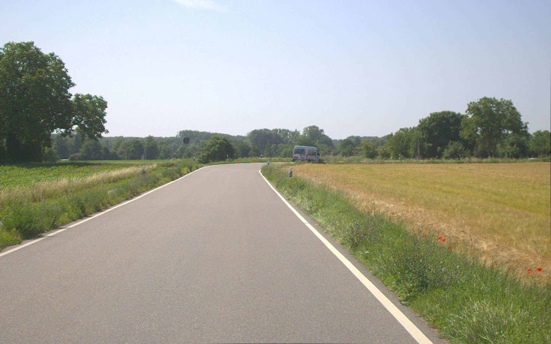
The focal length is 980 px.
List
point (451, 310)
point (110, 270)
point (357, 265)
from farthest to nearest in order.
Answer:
point (357, 265) > point (110, 270) > point (451, 310)

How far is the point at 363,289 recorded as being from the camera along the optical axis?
11.5 meters

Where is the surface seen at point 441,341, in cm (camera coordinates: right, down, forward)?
(143, 146, 838)

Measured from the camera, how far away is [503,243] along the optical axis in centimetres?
1724

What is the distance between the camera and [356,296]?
10.8 metres

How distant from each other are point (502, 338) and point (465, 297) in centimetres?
145

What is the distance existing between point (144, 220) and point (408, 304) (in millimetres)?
14250

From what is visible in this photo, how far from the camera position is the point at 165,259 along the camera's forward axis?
47.5ft

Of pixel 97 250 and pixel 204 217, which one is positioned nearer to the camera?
pixel 97 250

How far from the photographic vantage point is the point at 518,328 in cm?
707

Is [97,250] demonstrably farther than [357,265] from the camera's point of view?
Yes

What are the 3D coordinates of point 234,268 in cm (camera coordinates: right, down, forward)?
(-53, 135, 1336)

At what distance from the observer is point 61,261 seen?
14.5 metres

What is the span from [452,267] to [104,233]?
11.5 metres

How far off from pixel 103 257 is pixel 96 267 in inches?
61.8

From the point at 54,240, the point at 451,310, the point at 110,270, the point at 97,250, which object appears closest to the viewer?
the point at 451,310

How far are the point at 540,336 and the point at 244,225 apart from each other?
48.2 ft

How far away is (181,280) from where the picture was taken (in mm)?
11932

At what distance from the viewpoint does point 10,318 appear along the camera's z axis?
9.51m

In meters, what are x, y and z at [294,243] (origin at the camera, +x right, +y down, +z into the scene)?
(0.36, 1.33, 17.43)

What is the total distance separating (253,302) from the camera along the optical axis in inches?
406

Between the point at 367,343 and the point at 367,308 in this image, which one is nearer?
the point at 367,343

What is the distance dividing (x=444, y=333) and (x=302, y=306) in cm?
179
